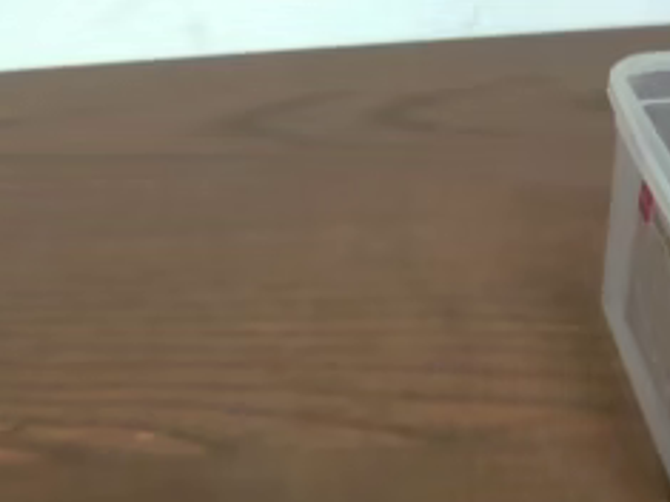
Query: How far back from the lens is point 292,258? No need to be exact.
Result: It's roughly 42 centimetres from the lens.
Query: If you measured from the camera, would point 360,124 or point 628,486 be closer?
Result: Point 628,486 is closer.
Query: In terms of distance from the camera, does point 597,486 exceed point 560,112? Yes or no?
Result: no
